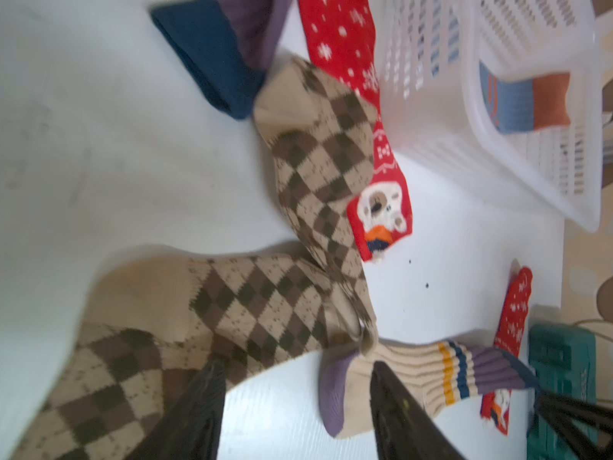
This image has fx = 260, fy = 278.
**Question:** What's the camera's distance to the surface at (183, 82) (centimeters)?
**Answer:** 15.6

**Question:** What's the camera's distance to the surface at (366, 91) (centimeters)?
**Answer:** 22.8

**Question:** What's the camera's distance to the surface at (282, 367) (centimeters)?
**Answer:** 19.1

